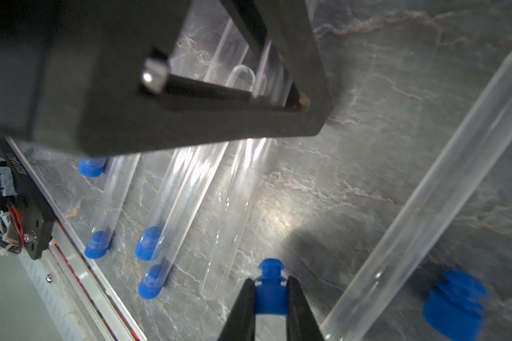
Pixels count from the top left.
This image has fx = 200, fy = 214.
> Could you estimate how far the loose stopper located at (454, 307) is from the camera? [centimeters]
7.3 centimeters
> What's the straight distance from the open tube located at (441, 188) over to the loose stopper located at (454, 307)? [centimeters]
4.0 centimeters
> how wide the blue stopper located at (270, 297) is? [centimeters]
1.3 centimeters
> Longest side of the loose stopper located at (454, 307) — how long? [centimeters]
2.2 centimeters
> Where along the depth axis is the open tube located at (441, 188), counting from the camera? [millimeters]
81 millimeters
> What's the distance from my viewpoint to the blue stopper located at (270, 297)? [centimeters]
8.3 centimeters
